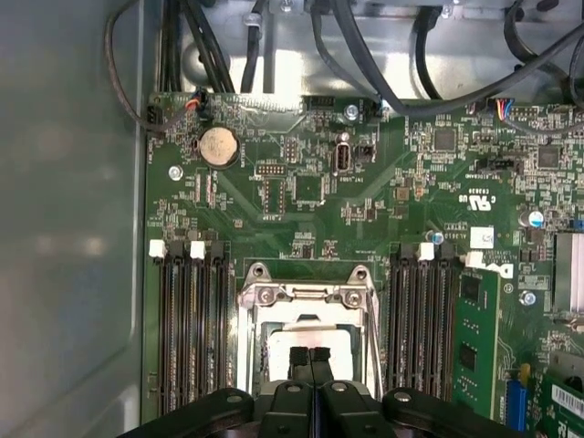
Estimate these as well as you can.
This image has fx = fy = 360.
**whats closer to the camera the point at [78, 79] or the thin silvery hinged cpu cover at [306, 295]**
The point at [78, 79].

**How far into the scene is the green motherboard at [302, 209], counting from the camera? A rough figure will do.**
8 inches.

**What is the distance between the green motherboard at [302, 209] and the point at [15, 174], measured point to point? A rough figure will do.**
5 inches.

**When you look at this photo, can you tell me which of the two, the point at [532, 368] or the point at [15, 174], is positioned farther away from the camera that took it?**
The point at [532, 368].

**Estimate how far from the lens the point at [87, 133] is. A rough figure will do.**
6 inches.

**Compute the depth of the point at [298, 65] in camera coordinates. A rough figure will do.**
8 inches.

